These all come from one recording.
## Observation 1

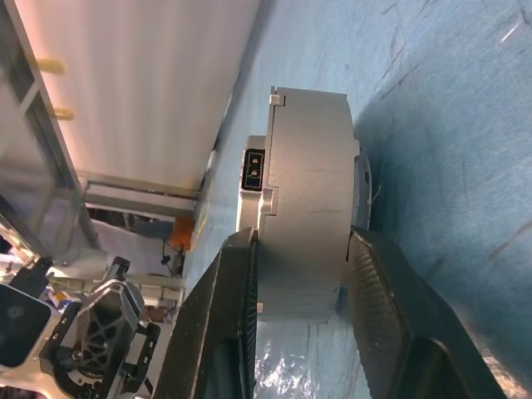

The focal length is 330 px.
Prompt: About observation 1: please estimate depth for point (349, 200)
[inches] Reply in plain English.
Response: Somewhere near 3.6 inches.

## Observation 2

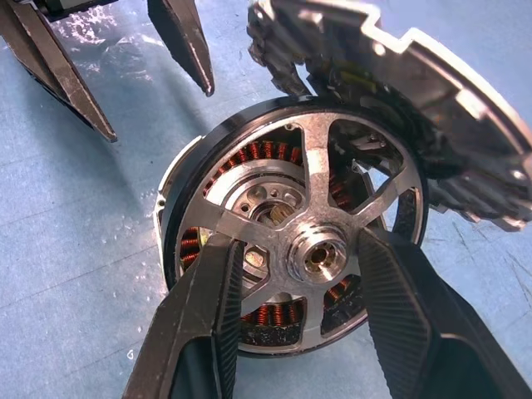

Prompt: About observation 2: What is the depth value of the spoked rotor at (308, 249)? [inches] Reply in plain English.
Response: Depth: 3.4 inches.

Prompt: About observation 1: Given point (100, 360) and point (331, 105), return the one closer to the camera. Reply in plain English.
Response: Point (331, 105) sits closer.

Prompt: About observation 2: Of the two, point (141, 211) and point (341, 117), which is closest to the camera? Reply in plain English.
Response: The closer one is point (341, 117).

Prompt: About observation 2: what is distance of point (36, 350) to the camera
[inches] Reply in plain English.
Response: 5.2 inches or so.

